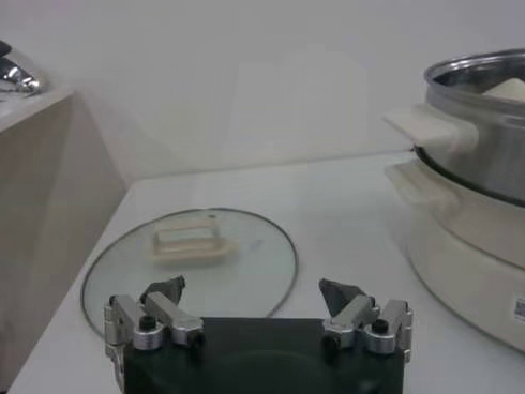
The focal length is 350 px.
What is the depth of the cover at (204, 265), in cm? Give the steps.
True size ≈ 28.4 cm
Opposite edges: (82, 281), (296, 254)
Apparent size = √((296 - 82)² + (281 - 254)²) = 216 px
Depth = focal length × true size / apparent size = 350 × 28.4 / 216 = 46.0 cm
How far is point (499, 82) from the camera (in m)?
0.392
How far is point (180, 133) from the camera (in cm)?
69.5
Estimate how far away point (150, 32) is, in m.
0.603
